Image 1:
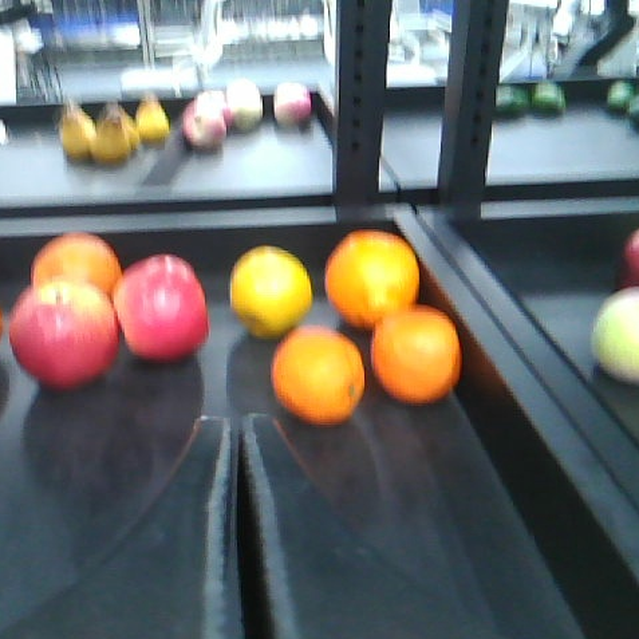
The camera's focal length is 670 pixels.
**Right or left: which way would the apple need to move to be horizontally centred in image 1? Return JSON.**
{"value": "right"}

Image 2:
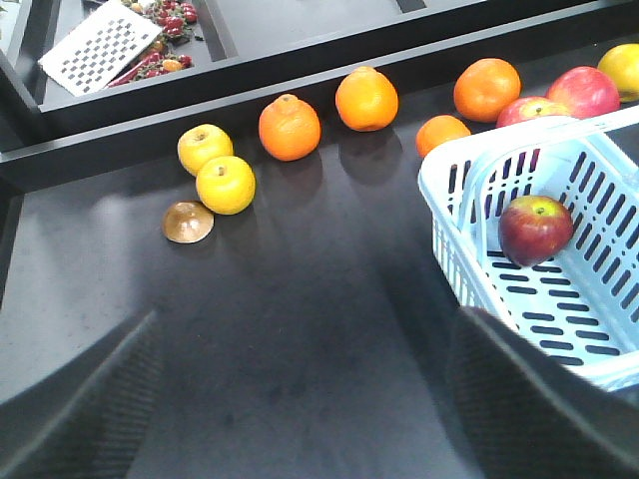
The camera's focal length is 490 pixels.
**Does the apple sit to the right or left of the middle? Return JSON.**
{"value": "right"}

